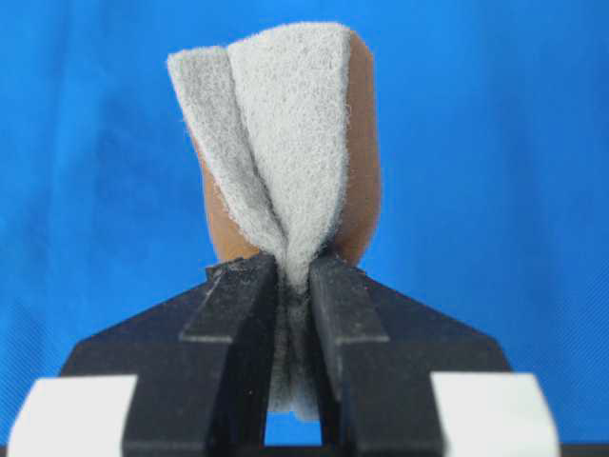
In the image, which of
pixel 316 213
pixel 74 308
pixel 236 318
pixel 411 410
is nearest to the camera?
pixel 411 410

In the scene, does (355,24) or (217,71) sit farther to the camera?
(355,24)

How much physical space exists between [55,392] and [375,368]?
0.037 meters

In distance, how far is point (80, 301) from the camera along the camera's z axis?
0.926 ft

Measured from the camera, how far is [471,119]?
323 millimetres

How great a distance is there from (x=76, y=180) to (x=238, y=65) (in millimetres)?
171

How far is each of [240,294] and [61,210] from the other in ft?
0.718

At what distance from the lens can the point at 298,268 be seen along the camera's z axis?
147 mm

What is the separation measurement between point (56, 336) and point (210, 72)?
0.553 feet

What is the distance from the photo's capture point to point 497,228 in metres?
0.301

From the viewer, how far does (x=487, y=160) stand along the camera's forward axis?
1.032 ft

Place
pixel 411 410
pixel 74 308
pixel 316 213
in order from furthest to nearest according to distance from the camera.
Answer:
pixel 74 308
pixel 316 213
pixel 411 410

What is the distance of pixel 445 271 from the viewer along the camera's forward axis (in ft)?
0.960

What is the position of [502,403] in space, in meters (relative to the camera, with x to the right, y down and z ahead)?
(0.023, 0.019, 0.070)

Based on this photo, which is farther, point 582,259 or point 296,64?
point 582,259

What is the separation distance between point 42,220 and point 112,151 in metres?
0.048

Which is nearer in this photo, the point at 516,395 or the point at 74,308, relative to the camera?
the point at 516,395

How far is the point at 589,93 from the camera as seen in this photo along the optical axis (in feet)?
1.083

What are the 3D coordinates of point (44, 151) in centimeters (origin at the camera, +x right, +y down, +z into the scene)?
(-12.8, -4.3, 30.8)

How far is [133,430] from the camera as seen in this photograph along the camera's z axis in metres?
0.065

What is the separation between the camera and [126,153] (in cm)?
31.0

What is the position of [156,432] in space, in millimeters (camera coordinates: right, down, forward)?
(-15, 20, 65)

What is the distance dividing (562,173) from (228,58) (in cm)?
21.4
